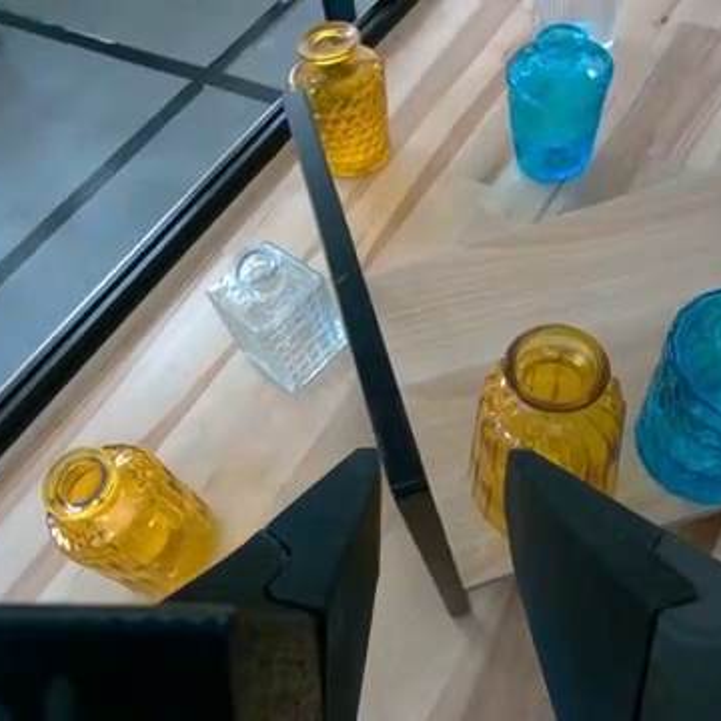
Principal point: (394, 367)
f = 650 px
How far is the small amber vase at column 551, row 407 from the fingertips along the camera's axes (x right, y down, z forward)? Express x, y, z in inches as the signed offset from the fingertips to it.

(1.7, -0.2, 4.3)

